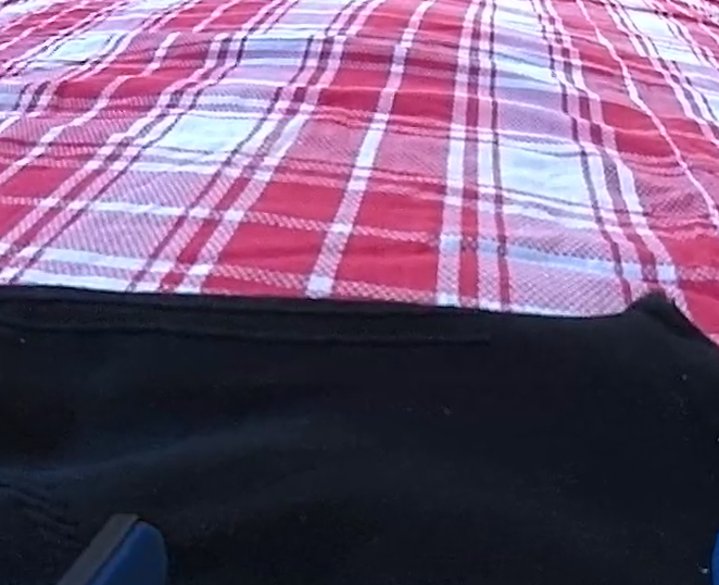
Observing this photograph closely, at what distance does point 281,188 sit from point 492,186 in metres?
0.093

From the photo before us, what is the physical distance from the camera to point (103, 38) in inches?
18.75

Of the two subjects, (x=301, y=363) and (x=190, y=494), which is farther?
(x=301, y=363)

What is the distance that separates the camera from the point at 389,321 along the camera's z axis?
173 mm

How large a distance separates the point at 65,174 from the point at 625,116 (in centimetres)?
31.9

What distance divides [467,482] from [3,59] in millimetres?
482

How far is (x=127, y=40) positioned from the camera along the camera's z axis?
466mm

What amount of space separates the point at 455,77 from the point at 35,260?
28.0cm

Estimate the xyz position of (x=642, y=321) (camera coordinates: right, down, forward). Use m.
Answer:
(0.078, 0.008, 0.173)

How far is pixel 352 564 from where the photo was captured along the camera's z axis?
127mm

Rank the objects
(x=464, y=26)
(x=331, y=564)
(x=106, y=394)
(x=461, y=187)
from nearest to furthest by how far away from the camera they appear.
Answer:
(x=331, y=564), (x=106, y=394), (x=461, y=187), (x=464, y=26)

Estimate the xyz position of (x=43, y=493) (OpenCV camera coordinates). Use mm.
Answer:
(-70, 42, 130)

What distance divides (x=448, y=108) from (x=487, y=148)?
52mm

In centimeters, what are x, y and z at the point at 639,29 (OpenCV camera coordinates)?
(29.3, -28.8, 63.2)

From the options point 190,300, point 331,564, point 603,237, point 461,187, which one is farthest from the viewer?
point 461,187

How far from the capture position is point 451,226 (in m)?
0.258

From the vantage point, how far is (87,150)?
0.307 m

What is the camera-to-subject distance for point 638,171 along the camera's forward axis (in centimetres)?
31.6

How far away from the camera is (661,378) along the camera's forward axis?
15.7cm

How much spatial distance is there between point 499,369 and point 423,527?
0.155 ft

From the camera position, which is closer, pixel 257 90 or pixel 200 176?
pixel 200 176

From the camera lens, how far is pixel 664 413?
0.493 ft
